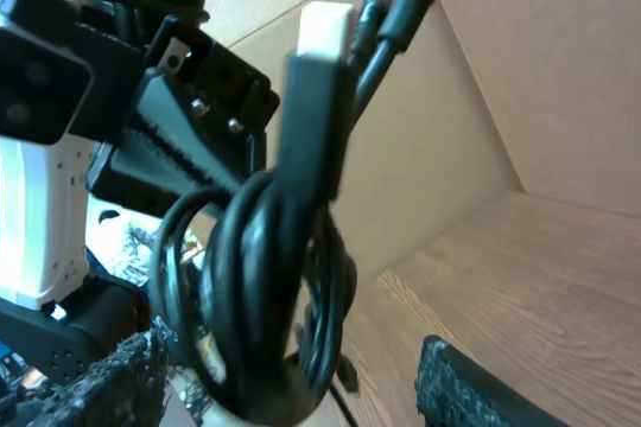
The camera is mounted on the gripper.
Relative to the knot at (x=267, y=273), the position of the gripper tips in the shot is lower.
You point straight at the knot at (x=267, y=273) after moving 0.7 cm to the left and 2.3 cm up.
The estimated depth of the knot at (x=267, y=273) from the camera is 8.5 cm.
